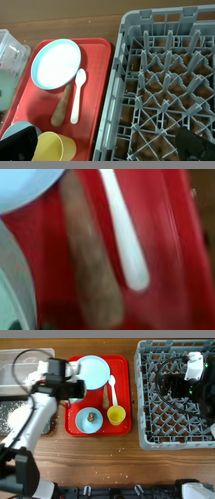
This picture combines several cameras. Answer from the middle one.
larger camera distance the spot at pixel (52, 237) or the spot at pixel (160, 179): The spot at pixel (160, 179)
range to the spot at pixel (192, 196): 0.29 metres
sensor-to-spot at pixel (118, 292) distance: 0.23 metres
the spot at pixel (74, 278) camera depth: 0.25 metres
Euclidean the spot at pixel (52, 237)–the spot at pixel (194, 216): 0.12 metres
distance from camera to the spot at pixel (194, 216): 0.29 metres
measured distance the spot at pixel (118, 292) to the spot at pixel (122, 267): 0.03 metres
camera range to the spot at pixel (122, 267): 0.26 metres
